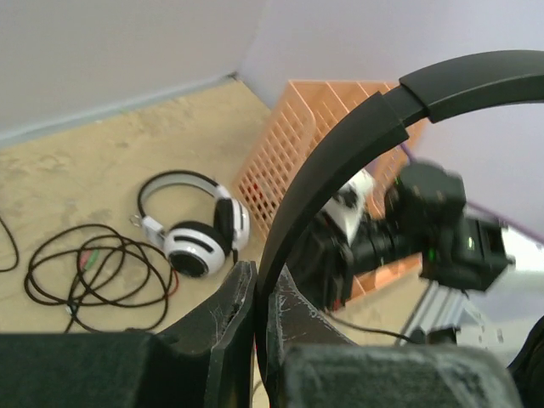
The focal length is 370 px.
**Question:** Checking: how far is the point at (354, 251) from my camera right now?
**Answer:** 365 mm.

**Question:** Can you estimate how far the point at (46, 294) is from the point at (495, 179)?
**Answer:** Best guess: 807 mm.

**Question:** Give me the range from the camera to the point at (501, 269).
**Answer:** About 363 mm from the camera.

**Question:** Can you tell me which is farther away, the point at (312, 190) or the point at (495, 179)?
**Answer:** The point at (495, 179) sits farther back.

